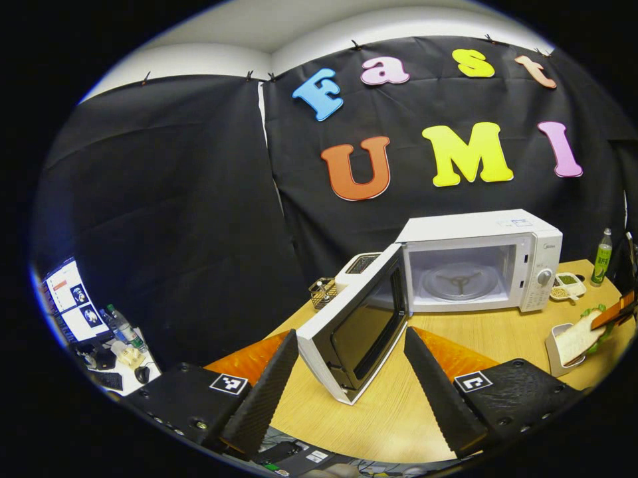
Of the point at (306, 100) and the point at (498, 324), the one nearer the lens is the point at (498, 324).
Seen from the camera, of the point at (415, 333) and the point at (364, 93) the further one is the point at (364, 93).
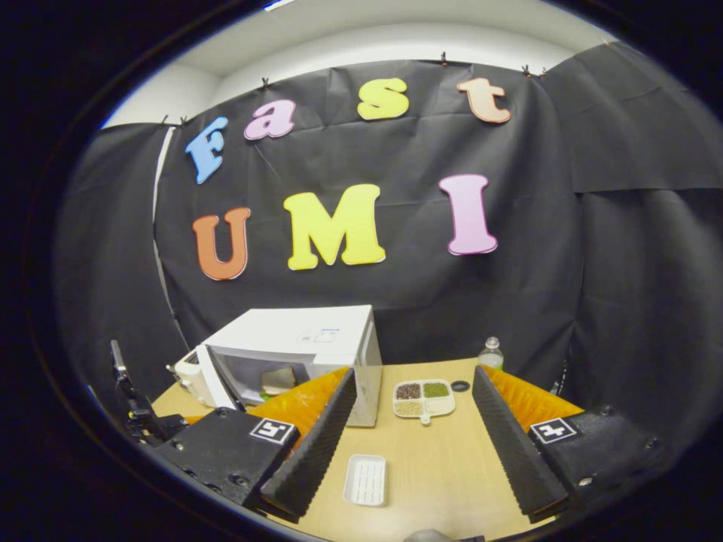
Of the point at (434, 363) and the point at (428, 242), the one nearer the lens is the point at (434, 363).
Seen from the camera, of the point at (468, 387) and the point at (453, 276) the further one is the point at (453, 276).
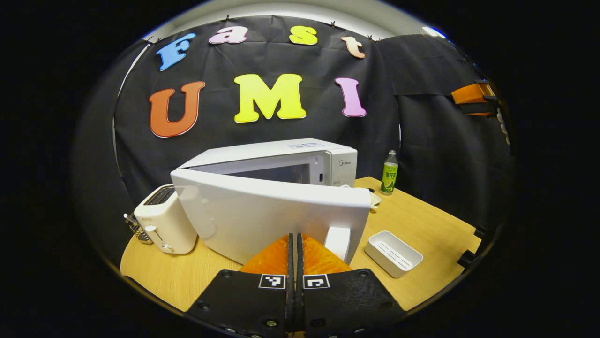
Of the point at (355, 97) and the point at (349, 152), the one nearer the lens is the point at (349, 152).
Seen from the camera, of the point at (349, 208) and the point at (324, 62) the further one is the point at (324, 62).
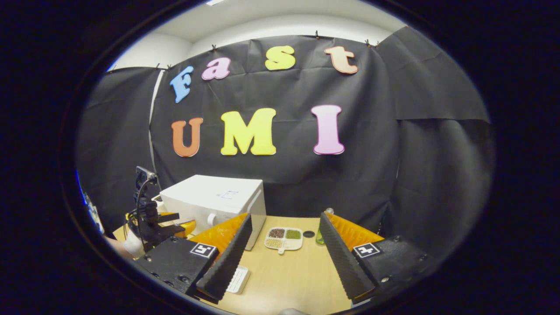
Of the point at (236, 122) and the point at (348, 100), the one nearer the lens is the point at (348, 100).
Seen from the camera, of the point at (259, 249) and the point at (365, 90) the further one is the point at (365, 90).
